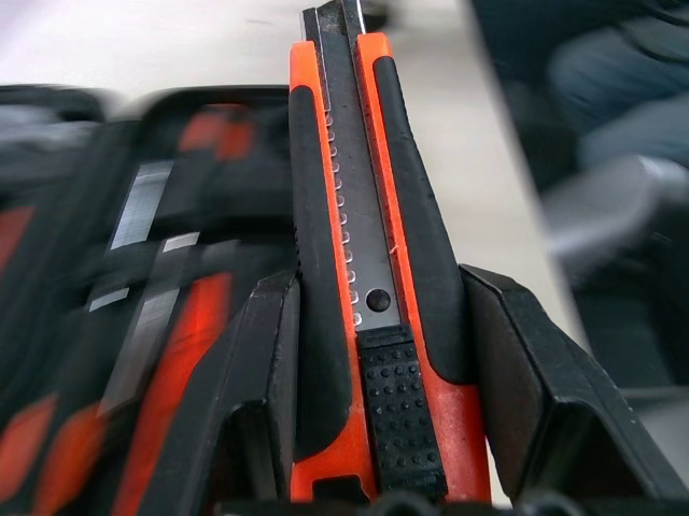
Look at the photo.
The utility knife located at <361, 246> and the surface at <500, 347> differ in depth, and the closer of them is the surface at <500, 347>.
